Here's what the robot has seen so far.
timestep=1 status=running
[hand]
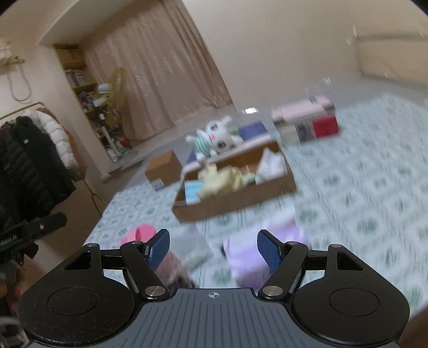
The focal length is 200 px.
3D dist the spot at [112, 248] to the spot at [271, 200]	21.3in
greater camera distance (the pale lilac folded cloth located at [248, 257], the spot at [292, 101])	the spot at [292, 101]
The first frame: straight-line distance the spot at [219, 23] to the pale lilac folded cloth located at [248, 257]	60.4in
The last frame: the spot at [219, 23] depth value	43.9in
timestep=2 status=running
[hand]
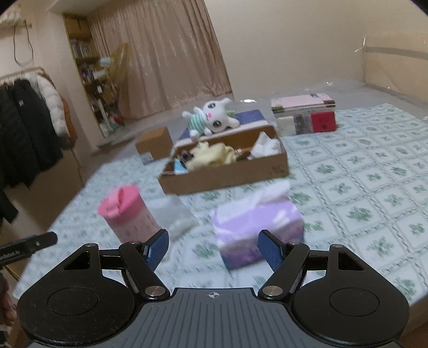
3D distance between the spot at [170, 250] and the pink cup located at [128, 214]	4.6in
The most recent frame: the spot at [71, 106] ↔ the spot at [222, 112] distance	65.4in
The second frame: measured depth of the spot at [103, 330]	1.4in
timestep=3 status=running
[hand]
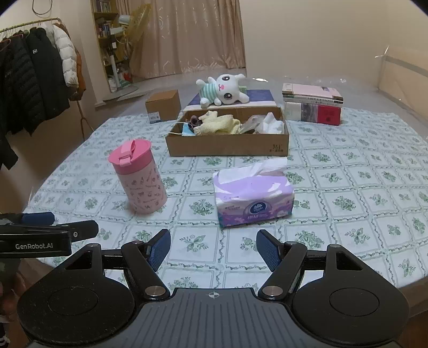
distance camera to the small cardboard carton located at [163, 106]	30.4in
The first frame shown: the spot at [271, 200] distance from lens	19.2in
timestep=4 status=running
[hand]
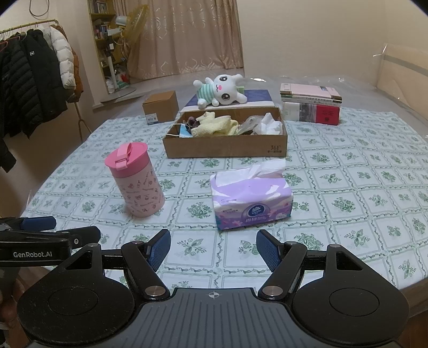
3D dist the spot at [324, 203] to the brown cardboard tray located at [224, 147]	11.1in
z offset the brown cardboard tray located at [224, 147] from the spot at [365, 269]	18.0in
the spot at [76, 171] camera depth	23.5in
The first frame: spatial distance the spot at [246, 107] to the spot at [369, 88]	36.6in
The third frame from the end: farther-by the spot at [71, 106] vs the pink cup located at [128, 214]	44.7in
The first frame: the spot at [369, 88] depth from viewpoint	32.8in
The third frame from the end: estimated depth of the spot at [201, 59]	73.4in
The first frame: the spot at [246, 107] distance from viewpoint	57.4in
